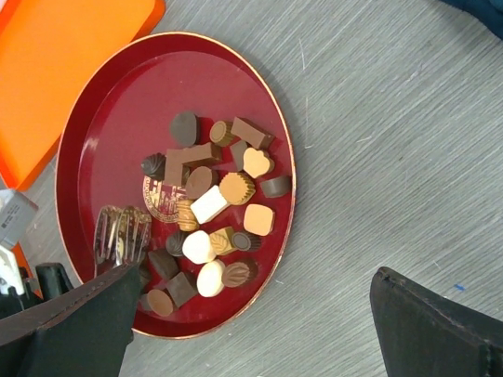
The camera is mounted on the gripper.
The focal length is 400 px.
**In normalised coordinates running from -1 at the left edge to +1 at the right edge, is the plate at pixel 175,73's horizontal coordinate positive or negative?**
negative

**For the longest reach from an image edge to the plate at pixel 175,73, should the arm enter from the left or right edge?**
right

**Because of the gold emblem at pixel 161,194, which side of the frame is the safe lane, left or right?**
right

